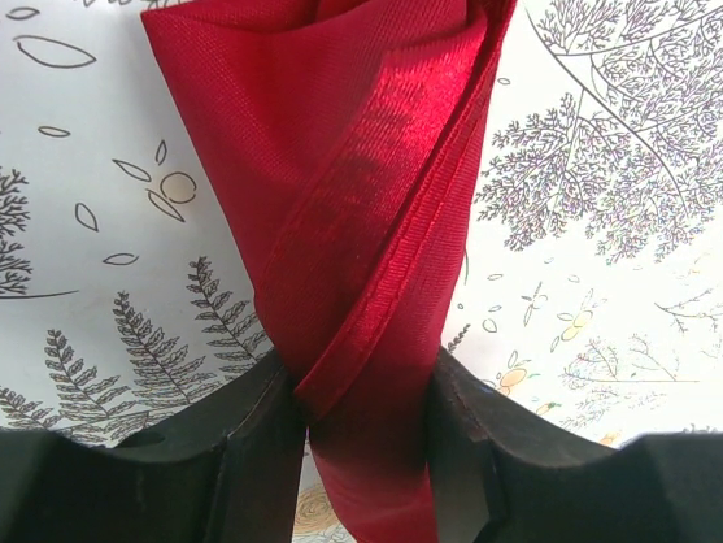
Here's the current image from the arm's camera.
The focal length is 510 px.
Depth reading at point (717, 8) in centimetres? about 13.5 centimeters
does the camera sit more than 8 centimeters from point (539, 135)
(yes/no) yes
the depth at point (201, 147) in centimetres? about 10.1 centimeters
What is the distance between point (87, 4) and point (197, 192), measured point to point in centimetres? about 3.9 centimeters
